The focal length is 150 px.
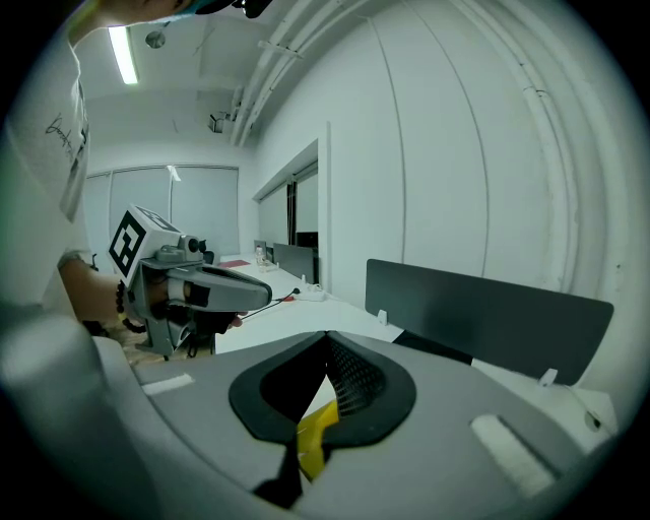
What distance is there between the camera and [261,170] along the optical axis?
7.051 feet

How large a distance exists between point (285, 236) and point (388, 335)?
1.64 meters

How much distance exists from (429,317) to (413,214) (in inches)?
14.99

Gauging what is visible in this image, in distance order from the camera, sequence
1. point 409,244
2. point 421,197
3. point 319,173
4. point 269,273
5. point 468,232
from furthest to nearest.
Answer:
point 269,273 → point 319,173 → point 409,244 → point 421,197 → point 468,232

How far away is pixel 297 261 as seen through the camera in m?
1.15

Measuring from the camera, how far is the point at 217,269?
18.0cm

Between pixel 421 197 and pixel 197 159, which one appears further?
pixel 197 159

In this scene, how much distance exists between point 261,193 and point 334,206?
193.8 cm

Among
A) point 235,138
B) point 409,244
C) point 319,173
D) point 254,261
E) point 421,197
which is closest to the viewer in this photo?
point 421,197

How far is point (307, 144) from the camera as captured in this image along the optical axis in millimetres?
1023

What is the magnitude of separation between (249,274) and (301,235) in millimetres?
672

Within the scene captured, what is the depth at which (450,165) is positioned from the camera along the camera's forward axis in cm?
39.9

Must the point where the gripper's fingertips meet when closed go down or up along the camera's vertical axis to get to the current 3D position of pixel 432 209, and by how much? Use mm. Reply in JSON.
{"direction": "up", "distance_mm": 227}

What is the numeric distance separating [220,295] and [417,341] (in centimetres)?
44.9

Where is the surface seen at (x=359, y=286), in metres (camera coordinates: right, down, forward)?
(0.177, 0.160, 0.810)

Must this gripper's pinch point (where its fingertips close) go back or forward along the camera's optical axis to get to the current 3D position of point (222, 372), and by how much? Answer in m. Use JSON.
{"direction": "back", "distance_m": 0.061}

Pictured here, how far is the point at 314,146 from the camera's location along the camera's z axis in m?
1.03

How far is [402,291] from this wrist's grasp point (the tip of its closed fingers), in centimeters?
47.2

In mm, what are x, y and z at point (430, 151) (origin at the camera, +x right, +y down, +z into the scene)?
(389, -396, 444)

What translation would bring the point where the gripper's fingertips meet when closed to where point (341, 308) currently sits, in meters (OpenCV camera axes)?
(0.081, 0.190, 0.601)

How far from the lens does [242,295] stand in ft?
0.45

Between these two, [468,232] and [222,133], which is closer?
[468,232]

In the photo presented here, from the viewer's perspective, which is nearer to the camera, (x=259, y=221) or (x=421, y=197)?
(x=421, y=197)

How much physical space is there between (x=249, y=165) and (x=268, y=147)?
37.58 inches

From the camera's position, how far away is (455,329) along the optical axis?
35.0 centimetres

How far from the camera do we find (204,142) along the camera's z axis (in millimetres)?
1961

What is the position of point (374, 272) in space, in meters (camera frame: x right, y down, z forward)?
(0.186, 0.060, 0.578)
